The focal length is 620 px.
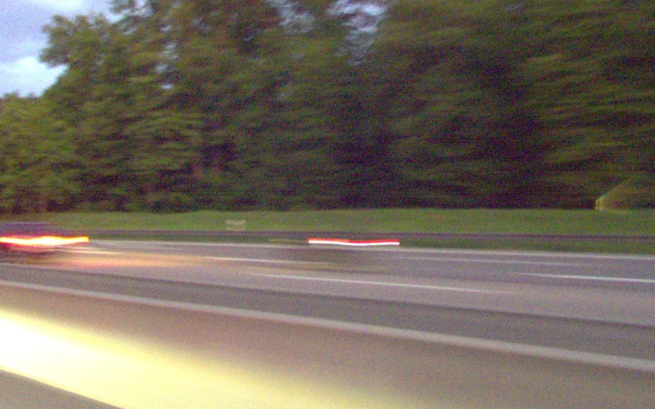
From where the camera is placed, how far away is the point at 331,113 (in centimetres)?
5094

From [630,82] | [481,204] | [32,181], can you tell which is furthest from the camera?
[32,181]

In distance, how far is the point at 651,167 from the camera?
38195mm

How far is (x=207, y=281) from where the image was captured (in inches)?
578

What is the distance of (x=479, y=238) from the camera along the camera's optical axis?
89.3 feet

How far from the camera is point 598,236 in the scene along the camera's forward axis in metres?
24.5

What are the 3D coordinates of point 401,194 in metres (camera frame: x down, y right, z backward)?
(-0.73, 5.20, -45.75)

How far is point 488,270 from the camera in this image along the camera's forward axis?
17238mm

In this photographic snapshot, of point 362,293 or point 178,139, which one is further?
point 178,139

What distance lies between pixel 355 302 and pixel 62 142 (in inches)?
2302

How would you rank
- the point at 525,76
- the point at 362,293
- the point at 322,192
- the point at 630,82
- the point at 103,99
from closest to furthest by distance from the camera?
the point at 362,293, the point at 630,82, the point at 525,76, the point at 322,192, the point at 103,99

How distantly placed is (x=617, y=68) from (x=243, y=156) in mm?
32892

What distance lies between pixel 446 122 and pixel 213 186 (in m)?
24.6

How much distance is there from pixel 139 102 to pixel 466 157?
32.9 m

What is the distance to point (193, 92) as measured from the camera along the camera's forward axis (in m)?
63.7

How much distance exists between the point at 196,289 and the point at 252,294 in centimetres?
156

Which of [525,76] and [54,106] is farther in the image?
[54,106]

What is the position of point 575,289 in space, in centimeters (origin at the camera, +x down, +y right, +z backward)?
(165, 494, -1302)

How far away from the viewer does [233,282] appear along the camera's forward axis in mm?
14362

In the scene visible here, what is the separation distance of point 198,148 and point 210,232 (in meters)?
22.8

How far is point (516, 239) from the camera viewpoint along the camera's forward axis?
26.3 meters

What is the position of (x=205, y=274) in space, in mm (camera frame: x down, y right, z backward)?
(1837, -3351, -16743)
